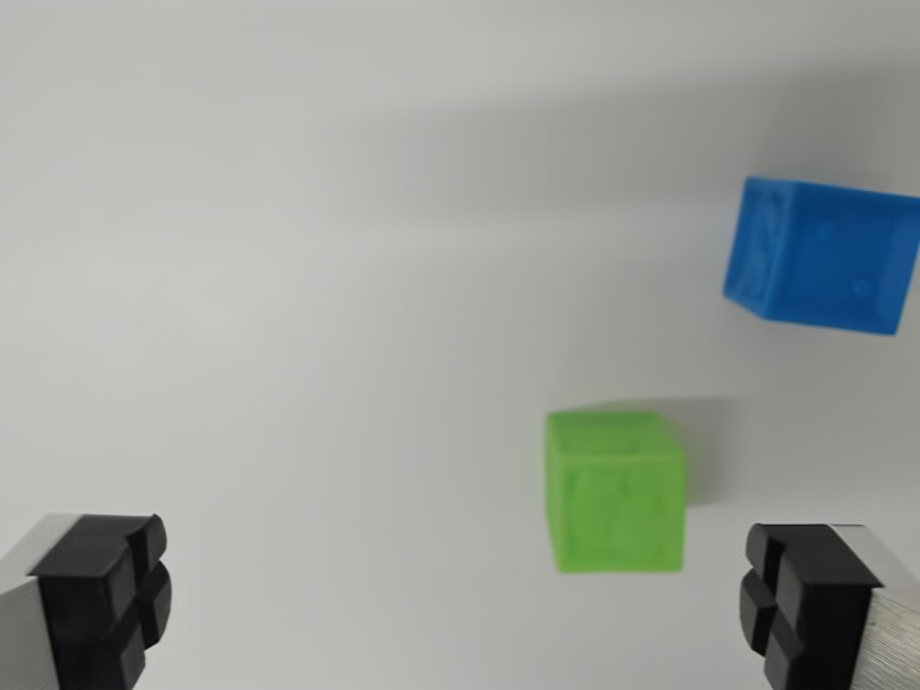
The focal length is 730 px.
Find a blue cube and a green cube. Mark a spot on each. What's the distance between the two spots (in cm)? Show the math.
Blue cube: pixel (821, 255), depth ≈ 28.1 cm
Green cube: pixel (613, 495), depth ≈ 30.8 cm
Difference across the image ≈ 12.3 cm
Depth difference = 30.8 − 28.1 = 2.7 cm
Distance = √(difference across the image² + depth difference²) = √(12.3² + 2.7²) = 12.6 cm
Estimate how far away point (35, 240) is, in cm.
33.7
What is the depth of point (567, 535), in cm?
31.2
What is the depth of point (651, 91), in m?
0.318
